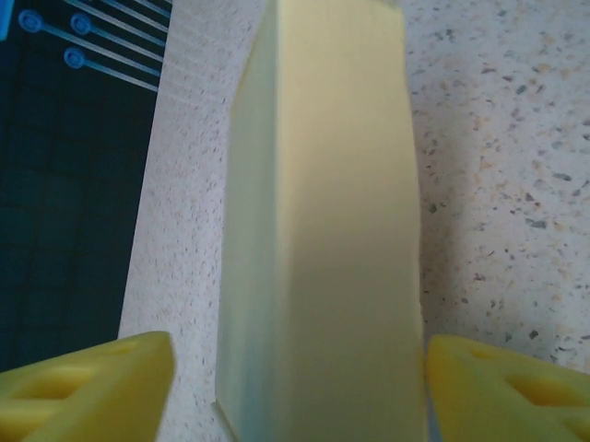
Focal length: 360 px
Operator: Compare the depth of the surface at x=169, y=39 and the surface at x=378, y=316; which is closer to the camera? Reply in plain English.
Robot: The surface at x=378, y=316 is nearer.
Operator: Compare the depth of the surface at x=442, y=93 and the box seen at x=323, y=212; which is closer to the camera? Reply in plain English.
Robot: The box seen at x=323, y=212 is nearer.
Operator: Compare the depth of the surface at x=448, y=200 and the surface at x=165, y=309; which is closer to the camera? Reply in plain English.
Robot: The surface at x=448, y=200 is nearer.
Operator: Compare the depth of the surface at x=200, y=203 and the surface at x=210, y=357; which is closer to the camera? Reply in plain English.
Robot: The surface at x=210, y=357 is nearer.
Operator: Straight-line distance, the box seen at x=323, y=212 to the surface at x=448, y=200? Reply in plain English.
Robot: Straight line: 71 mm.
Operator: Distance of the surface at x=200, y=203 relative to the surface at x=169, y=39? Reply in plain English.
Robot: I get 244 mm.
